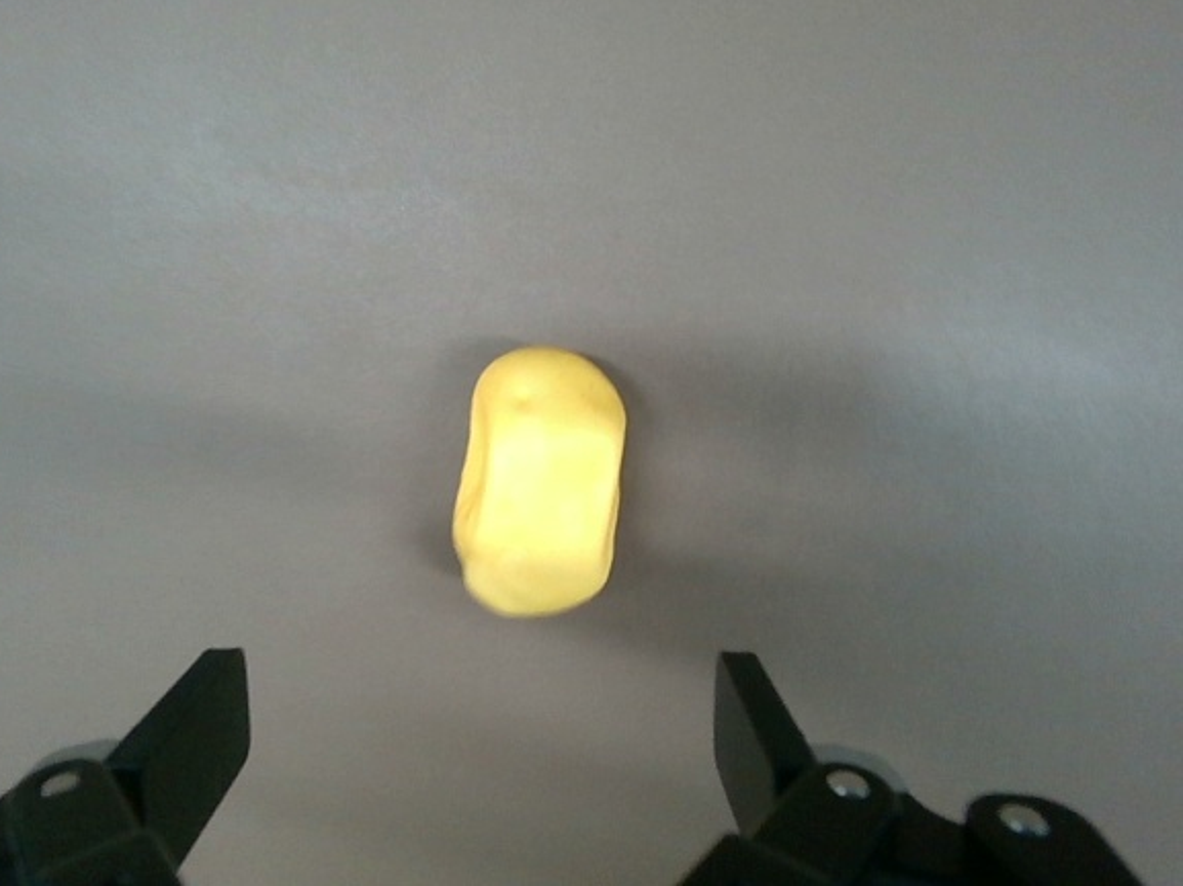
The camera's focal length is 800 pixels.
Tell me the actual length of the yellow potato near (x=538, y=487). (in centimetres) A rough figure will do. The length of the yellow potato near (x=538, y=487) is about 8 cm.
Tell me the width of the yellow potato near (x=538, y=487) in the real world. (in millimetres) Width-wise, the yellow potato near (x=538, y=487) comes in at 45 mm.
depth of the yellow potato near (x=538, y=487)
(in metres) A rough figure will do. The distance between the lens and the yellow potato near (x=538, y=487) is 0.22 m.
